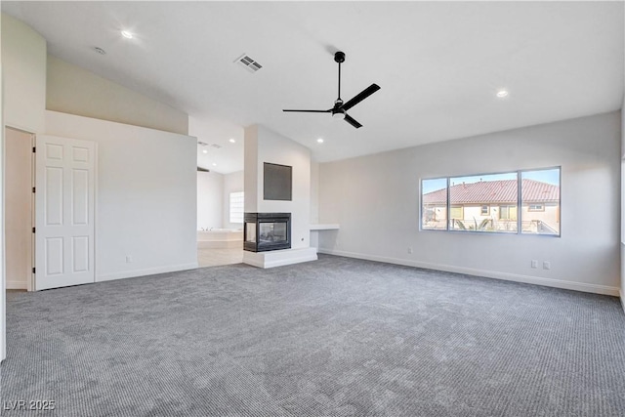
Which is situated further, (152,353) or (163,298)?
(163,298)

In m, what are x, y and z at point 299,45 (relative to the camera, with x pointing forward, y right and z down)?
(3.75, -0.17, -2.16)

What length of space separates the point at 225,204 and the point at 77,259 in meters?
7.94

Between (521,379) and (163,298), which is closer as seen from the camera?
(521,379)

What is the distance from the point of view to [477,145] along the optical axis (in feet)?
18.2

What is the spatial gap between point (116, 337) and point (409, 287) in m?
3.97

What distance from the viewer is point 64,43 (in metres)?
4.43

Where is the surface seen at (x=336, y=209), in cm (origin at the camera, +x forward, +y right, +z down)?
(832, 70, 3)

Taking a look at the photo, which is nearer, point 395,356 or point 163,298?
point 395,356

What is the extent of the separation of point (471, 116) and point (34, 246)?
7338 millimetres

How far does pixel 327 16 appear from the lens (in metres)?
3.20

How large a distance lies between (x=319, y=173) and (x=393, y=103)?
4266 mm

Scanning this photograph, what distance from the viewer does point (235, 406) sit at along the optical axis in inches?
70.4

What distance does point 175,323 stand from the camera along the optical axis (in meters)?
3.11

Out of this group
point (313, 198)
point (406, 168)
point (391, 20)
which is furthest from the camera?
point (313, 198)

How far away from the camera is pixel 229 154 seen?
9703 mm

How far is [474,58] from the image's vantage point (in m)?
3.47

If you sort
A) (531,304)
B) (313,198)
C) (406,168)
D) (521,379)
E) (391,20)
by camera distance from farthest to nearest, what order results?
(313,198) > (406,168) > (531,304) > (391,20) > (521,379)

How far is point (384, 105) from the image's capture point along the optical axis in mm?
4906

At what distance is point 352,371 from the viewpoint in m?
2.19

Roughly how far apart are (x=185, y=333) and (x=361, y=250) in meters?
5.39

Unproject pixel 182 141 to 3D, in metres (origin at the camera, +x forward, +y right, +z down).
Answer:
(5.99, -2.75, -1.42)

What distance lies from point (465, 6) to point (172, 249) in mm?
6042
